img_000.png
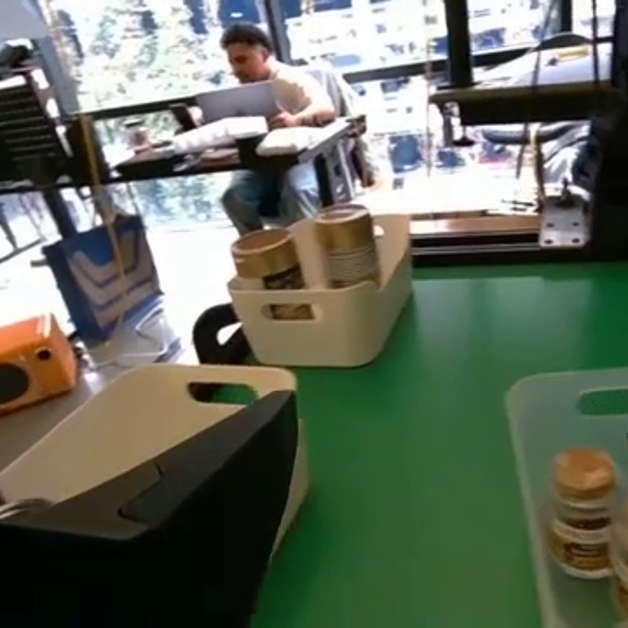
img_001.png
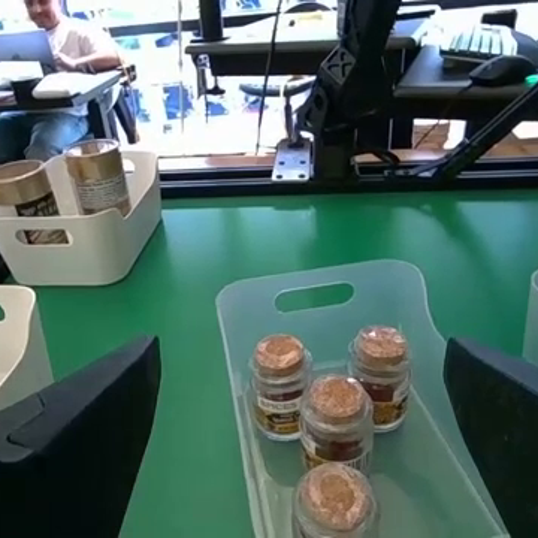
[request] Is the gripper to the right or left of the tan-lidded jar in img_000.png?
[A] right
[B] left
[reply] B
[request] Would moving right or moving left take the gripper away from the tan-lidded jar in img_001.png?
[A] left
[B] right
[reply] B
